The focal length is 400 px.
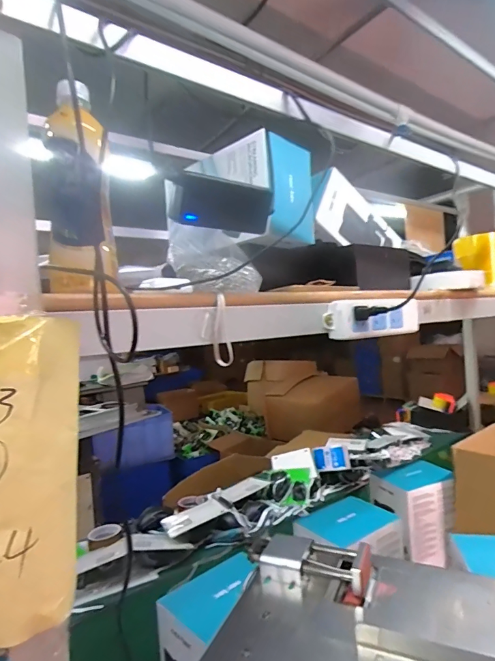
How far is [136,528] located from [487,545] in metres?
0.929

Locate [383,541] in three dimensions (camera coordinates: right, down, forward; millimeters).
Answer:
(222, 344, 650)

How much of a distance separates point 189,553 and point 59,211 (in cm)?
95.2

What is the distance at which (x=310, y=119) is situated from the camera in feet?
1.507

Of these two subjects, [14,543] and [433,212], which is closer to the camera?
[14,543]

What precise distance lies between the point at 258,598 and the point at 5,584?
245 millimetres

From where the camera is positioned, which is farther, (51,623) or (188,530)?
(188,530)

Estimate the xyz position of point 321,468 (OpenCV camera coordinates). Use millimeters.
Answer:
(271, 505, 1460)

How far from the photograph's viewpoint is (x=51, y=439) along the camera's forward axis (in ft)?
0.964

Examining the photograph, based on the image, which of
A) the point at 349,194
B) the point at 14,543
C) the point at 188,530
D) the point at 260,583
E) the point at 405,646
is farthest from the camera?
the point at 188,530

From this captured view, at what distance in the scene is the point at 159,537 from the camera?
1.044m

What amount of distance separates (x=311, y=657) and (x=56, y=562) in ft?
0.747

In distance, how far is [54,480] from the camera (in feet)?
0.978

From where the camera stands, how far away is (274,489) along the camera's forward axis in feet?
4.319

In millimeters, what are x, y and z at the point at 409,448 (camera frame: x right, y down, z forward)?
(683, 499, 1684)

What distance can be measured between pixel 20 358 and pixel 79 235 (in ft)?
0.530

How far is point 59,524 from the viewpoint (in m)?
0.300

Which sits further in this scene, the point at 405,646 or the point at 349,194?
the point at 349,194

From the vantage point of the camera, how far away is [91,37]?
1.037 feet

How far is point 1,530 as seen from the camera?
0.275 metres

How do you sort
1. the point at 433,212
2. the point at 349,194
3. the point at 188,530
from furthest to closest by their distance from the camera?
1. the point at 433,212
2. the point at 188,530
3. the point at 349,194

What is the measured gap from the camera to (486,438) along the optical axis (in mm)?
957

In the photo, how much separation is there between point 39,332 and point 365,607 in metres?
0.393
